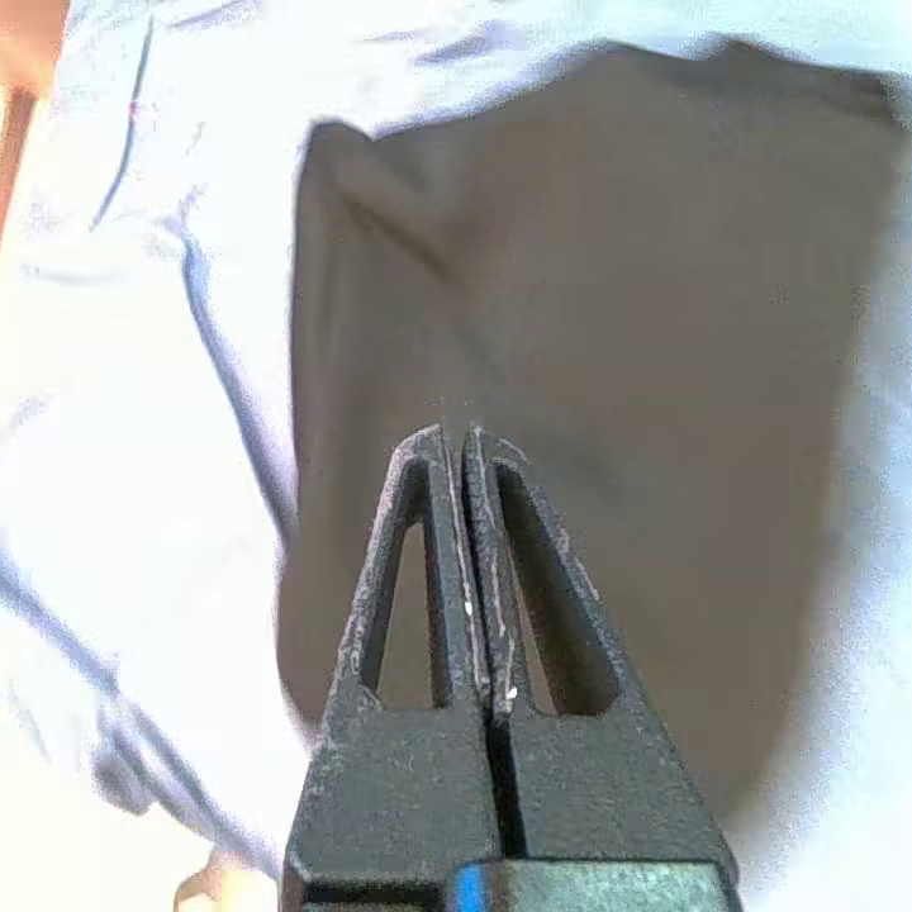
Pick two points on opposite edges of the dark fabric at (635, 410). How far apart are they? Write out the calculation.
Real size ≈ 26.8 cm
Edges: (292, 343), (831, 449)
Size in the image = √((831 - 292)² + (449 - 343)²) = 549 px
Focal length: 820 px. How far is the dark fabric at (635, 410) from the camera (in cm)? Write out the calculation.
Distance = focal length × real size / size in the image = 820 × 26.8 / 549 = 40.0 cm
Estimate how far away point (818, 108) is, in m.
0.353
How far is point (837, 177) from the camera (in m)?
0.351
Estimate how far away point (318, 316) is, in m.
0.434
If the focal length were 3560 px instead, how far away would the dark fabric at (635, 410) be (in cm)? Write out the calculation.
Distance = focal length × real size / size in the image = 3560 × 26.8 / 549 = 173.8 cm
